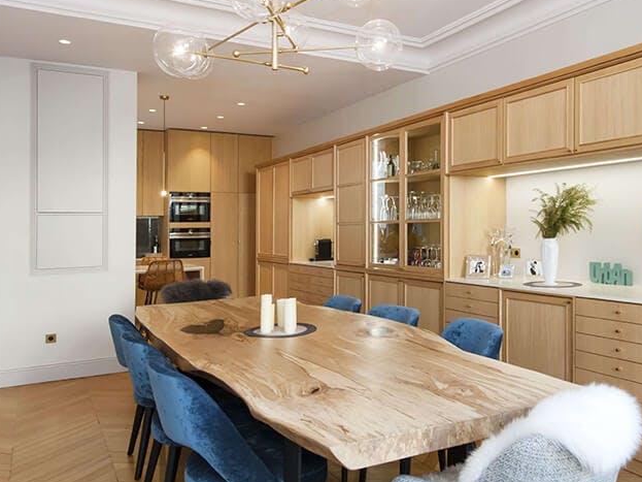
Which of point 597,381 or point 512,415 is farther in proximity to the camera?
point 597,381

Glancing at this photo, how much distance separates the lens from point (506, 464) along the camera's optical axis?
1.18 meters

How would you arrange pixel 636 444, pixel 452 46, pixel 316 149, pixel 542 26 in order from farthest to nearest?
1. pixel 316 149
2. pixel 452 46
3. pixel 542 26
4. pixel 636 444

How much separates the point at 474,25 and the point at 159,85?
10.5 ft

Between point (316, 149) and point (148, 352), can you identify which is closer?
point (148, 352)

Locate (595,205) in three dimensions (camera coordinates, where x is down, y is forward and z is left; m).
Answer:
(-0.23, 3.62, -1.78)

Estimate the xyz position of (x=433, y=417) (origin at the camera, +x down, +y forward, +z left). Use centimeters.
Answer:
(47, 154, -30)

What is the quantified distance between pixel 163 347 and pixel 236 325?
450mm

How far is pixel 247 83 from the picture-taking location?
18.6ft

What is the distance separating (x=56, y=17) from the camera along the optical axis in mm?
4041

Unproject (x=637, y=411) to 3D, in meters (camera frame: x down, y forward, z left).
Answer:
(0.38, 1.23, -0.71)

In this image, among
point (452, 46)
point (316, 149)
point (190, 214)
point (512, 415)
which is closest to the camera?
point (512, 415)

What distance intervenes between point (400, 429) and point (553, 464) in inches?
16.0

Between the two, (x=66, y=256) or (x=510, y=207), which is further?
(x=66, y=256)

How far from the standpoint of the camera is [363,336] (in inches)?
107

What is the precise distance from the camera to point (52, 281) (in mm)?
5172

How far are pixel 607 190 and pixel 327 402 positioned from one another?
2.69 metres

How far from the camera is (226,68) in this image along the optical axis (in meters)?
5.13

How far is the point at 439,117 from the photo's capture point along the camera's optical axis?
4385 millimetres

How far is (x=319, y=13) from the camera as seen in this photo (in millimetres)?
4181

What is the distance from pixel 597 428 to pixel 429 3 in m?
3.49

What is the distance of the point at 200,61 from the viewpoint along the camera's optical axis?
291cm

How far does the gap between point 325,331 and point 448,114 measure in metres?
2.20
